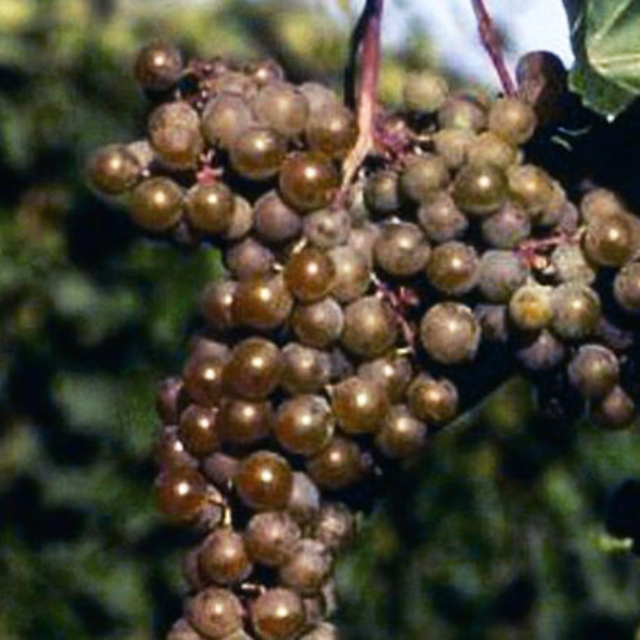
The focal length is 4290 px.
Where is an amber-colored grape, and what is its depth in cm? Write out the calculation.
Position in the image: (176, 134)
Edges: (167, 103), (184, 169)
Size in pixels = sqrt((184 - 167)**2 + (169 - 103)**2) = 68 px
True size ~ 1.6 cm
Depth = focal length * true size / size in pixels = 4290 * 1.6 / 68 = 100.9 cm
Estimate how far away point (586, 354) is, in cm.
101.4
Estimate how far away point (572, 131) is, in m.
1.01
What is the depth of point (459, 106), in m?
1.02
